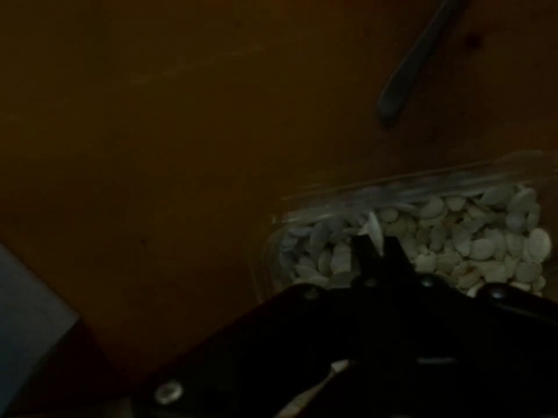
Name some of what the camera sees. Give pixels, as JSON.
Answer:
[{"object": "clear plastic container", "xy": [436, 176]}]

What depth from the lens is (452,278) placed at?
0.788 ft

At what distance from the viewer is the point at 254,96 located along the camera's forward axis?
25.8cm

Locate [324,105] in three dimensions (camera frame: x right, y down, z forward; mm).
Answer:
(27, -62, 257)

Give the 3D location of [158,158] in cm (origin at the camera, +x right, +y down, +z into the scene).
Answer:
(-7.7, -3.2, 28.0)

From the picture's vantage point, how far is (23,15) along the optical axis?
25.2 cm

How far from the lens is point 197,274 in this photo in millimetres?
315

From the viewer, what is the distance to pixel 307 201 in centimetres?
28.2

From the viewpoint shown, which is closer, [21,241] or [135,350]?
[21,241]

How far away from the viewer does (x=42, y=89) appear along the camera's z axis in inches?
10.54

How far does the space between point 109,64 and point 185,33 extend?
0.164ft

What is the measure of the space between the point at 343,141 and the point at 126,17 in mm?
144

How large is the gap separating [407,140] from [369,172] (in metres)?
0.031

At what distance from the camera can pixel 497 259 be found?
23.3 centimetres

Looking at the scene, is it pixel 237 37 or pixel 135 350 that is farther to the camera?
pixel 135 350

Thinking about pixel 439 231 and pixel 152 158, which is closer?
pixel 439 231

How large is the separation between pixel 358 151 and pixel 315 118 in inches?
1.34

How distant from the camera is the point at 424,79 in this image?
9.66 inches
